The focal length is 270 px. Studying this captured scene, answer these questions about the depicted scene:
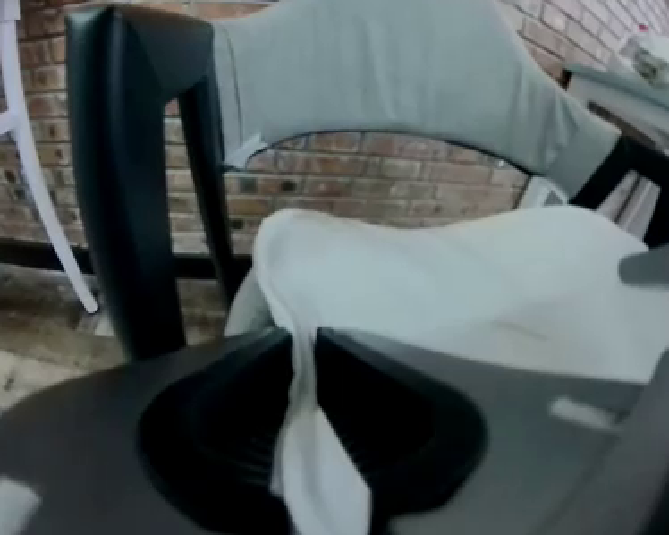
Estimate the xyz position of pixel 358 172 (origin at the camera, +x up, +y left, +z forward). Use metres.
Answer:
(0.219, -0.060, 0.603)

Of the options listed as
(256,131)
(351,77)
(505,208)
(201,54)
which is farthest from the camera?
(505,208)

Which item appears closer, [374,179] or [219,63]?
[219,63]

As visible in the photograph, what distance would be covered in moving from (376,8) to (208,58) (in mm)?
257

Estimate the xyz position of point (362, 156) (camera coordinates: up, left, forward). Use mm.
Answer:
(248, -68, 573)

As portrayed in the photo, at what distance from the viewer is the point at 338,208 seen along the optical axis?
0.67 metres

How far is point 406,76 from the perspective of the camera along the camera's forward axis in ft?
0.97

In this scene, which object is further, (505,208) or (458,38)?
(505,208)

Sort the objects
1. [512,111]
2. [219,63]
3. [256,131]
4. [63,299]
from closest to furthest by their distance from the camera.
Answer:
[219,63] → [256,131] → [512,111] → [63,299]

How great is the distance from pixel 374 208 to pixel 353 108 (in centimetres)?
40.9

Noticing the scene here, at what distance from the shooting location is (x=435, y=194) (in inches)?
27.96

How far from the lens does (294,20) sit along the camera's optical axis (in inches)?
7.07

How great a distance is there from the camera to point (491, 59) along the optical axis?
0.28 metres

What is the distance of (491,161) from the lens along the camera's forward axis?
0.68 m

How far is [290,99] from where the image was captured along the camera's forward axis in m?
0.23

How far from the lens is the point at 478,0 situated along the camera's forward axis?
9.48 inches

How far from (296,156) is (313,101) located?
294 millimetres

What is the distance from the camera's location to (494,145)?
34.9 centimetres

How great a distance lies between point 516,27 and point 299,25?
1.999ft

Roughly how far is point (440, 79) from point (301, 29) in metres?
0.21

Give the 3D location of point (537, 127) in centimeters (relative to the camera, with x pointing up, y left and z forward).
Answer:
(17.8, -29.6, 30.7)

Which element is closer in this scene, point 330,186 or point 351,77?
point 351,77

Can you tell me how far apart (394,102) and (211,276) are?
25.73 inches
